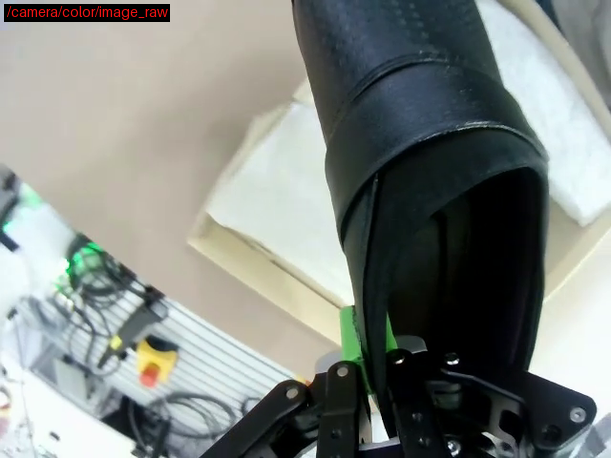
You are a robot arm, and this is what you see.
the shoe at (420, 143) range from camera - 81 mm
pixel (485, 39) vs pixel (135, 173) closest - pixel (485, 39)
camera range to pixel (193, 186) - 383 mm
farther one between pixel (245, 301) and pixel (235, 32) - pixel (245, 301)
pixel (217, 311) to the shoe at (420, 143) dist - 428 mm
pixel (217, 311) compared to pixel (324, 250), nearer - pixel (324, 250)
